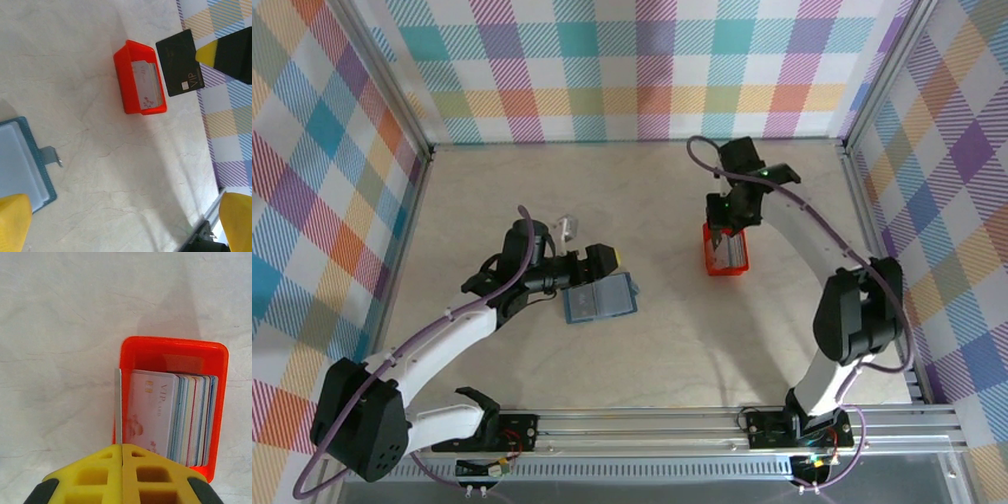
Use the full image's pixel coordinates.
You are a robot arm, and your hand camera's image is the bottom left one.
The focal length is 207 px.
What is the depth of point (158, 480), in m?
0.072
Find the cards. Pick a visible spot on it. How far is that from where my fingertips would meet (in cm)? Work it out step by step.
Where the fingertips would meet: at (122, 456), depth ≈ 9.3 cm
Cards: at (189, 414), depth ≈ 18.8 cm
Forward = object depth - fingertip depth = 18.8 - 9.3 = 9.5 cm
Right of the fingertips ≈ 6.3 cm
Down from the fingertips ≈ -0.2 cm
Straight-line distance = √(forward² + right² + down²) = √(9.5² + 6.3² + (-0.2)²) = 11.4 cm
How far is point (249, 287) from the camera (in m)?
0.211
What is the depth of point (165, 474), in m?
0.069
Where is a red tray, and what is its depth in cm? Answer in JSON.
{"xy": [174, 345], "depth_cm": 18.6}
